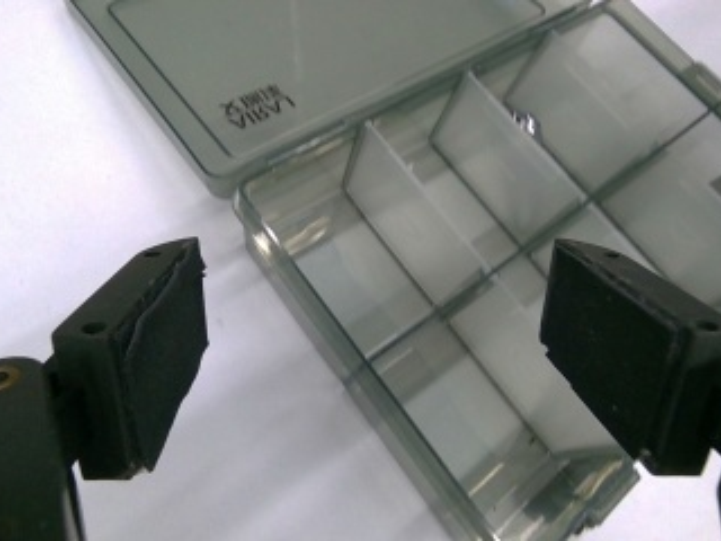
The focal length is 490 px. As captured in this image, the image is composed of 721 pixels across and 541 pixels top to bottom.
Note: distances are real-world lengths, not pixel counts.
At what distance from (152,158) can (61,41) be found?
0.226ft

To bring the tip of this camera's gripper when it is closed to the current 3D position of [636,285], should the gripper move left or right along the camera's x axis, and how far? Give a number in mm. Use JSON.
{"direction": "right", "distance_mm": 39}

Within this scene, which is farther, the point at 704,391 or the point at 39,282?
the point at 39,282

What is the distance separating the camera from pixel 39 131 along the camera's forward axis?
18.1 cm

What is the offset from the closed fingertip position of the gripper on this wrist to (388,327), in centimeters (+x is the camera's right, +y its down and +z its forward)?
(0.4, 1.3, 6.6)

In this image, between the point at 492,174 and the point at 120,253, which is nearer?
the point at 120,253

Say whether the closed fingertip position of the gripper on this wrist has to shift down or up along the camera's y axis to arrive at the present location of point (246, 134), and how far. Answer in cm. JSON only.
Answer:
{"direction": "up", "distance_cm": 5.7}

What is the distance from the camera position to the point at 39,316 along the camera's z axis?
0.514 ft

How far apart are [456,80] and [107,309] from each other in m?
0.154

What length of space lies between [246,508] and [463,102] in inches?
6.31

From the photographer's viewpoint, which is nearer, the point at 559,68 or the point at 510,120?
the point at 510,120

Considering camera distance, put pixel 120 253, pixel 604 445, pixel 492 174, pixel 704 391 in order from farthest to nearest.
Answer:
pixel 492 174, pixel 120 253, pixel 604 445, pixel 704 391

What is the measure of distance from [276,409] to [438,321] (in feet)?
0.219

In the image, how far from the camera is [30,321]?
0.155 m

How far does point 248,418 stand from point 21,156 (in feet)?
0.421

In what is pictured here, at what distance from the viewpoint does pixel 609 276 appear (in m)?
0.083

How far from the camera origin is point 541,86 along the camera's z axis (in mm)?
214

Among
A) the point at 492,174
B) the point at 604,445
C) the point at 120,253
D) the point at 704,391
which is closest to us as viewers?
the point at 704,391

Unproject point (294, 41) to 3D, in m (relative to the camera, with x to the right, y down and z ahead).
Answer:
(-0.031, -0.105, 0.223)

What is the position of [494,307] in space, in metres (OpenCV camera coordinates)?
(0.042, 0.012, 0.155)

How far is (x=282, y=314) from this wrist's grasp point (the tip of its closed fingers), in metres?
0.069

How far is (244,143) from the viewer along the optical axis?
0.175 metres

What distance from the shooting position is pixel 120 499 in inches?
5.60

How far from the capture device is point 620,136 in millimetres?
198

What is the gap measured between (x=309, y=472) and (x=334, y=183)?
10.7 cm

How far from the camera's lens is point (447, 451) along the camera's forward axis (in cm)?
16.7

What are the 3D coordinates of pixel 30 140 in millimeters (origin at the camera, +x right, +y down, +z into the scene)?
(-124, -49, 179)
